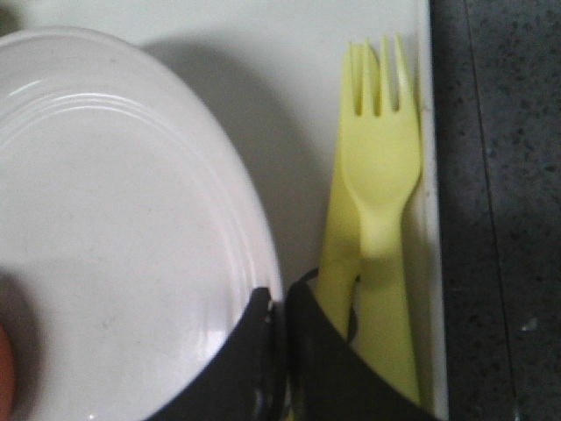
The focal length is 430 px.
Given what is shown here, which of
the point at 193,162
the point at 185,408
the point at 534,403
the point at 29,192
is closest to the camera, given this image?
the point at 185,408

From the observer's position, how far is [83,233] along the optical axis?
0.160 meters

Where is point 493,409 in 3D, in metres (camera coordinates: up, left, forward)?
(-0.058, -0.060, 0.121)

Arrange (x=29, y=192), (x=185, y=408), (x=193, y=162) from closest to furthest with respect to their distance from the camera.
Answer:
(x=185, y=408)
(x=193, y=162)
(x=29, y=192)

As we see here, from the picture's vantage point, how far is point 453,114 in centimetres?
13.8

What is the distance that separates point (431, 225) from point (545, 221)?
0.031 metres

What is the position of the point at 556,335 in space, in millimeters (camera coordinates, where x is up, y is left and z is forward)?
(-36, -75, 117)

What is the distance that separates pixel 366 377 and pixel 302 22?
135mm

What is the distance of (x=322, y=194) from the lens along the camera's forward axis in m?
0.152

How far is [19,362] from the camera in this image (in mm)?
165

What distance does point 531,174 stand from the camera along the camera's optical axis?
0.126 metres

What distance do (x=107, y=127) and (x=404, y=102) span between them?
0.104 meters

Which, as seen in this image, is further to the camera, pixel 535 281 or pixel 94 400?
pixel 94 400

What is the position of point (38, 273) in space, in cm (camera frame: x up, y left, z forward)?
(-2.8, 9.1, 16.6)

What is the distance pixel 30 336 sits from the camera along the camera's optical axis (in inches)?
6.47

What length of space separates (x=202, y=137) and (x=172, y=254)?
0.134ft

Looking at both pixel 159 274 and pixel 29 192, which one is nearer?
pixel 159 274

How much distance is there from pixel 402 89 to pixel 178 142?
0.075 metres

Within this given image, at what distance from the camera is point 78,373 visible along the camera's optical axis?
6.09 inches

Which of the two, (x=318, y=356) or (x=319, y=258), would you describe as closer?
(x=318, y=356)

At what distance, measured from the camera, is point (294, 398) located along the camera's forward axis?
93 mm

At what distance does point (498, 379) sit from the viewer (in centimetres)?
12.2

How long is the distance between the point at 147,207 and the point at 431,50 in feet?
0.360
